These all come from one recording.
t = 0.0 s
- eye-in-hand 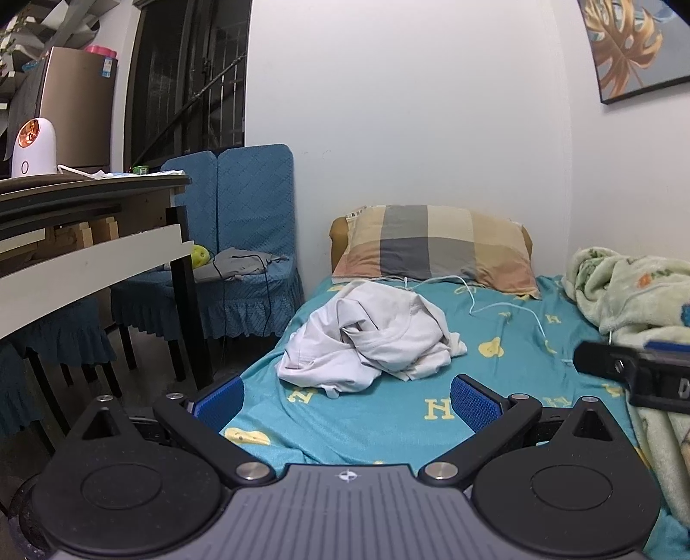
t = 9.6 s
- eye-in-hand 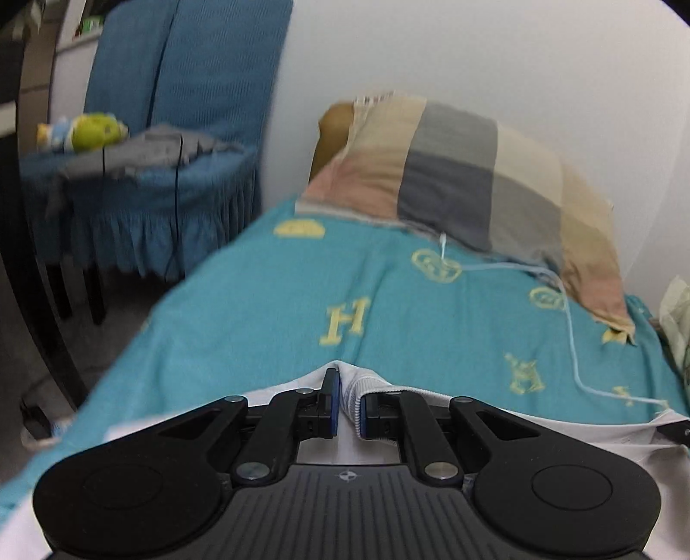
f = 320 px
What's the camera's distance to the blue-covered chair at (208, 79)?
around 65.9 cm
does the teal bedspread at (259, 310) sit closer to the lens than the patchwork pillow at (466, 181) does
yes
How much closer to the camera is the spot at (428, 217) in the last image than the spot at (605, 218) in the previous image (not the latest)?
46.3 cm
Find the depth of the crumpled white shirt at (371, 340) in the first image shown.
around 49.6 cm
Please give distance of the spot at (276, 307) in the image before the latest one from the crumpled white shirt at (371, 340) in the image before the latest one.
around 68.9 cm
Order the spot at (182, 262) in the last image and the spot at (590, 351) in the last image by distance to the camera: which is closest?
the spot at (590, 351) in the last image
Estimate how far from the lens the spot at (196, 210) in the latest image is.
around 52.1 cm
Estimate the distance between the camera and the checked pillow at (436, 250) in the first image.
around 108.4 cm
